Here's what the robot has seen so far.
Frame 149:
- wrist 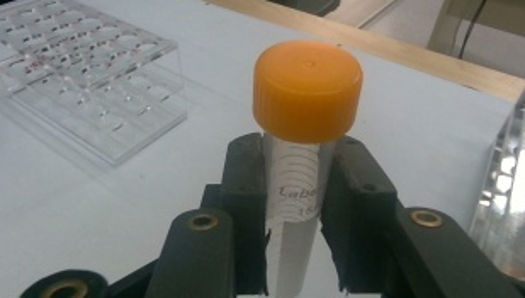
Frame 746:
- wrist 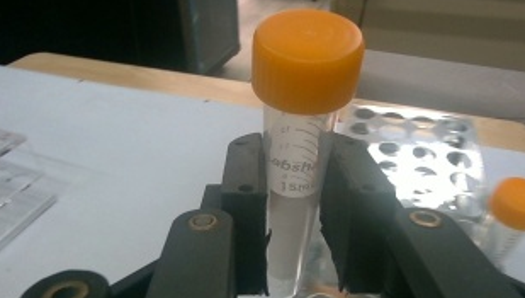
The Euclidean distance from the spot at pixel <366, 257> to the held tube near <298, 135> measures 1.2 inches.
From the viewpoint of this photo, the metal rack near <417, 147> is 10.8 inches away.
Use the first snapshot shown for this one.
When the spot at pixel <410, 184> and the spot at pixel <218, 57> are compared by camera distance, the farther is the spot at pixel <218, 57>.
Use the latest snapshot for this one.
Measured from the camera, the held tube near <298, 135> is 2.9 inches away.
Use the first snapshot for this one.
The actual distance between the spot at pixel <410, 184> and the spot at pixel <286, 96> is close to 9.9 inches.
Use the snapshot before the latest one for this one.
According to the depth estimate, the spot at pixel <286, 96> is 2.4 inches from the camera.
